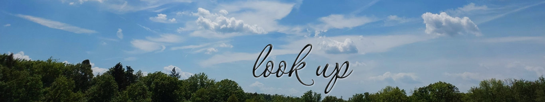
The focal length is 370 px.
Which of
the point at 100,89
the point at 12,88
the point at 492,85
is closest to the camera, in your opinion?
the point at 12,88

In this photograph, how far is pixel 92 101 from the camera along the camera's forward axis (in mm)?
63438

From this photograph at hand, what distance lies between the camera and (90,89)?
64625mm

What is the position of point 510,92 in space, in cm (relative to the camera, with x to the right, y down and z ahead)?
(4763, 836, 7412)

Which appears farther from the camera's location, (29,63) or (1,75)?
(29,63)

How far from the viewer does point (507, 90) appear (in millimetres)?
74875

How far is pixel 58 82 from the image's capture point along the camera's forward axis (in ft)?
181

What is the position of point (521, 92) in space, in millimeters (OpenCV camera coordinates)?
(49277, 8259, 73250)

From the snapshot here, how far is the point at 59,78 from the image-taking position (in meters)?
55.9

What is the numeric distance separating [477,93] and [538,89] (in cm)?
1202

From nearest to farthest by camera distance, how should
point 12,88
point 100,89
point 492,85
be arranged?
point 12,88 → point 100,89 → point 492,85

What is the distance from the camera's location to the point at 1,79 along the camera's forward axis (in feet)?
164

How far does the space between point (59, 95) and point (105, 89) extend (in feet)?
30.3

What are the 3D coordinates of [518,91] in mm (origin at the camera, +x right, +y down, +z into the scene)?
(48557, 7994, 73000)

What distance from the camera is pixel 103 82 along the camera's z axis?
62.9 m

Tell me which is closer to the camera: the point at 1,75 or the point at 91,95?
the point at 1,75

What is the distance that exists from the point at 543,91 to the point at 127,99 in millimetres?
73170

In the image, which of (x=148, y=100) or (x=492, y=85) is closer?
(x=148, y=100)

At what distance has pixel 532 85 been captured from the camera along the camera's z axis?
73.5 m

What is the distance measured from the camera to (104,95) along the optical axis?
63812 mm

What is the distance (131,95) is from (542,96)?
7338 cm

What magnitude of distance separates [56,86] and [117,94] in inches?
423

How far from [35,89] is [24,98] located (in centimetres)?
237
